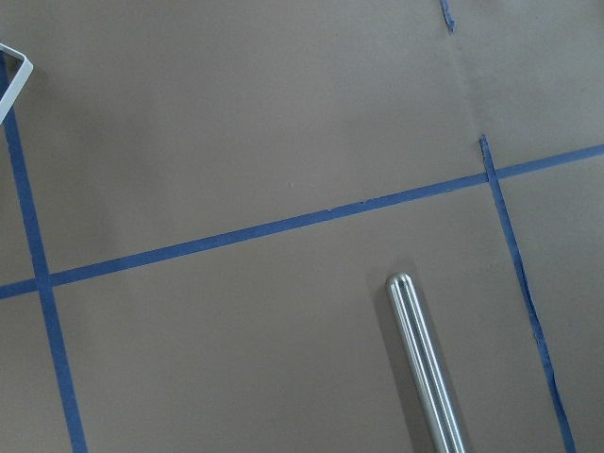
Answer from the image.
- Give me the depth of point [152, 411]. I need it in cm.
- It's 33.9 cm away.
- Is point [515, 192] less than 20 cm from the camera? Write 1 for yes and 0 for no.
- 0
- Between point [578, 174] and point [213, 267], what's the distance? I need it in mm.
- Around 371 mm.
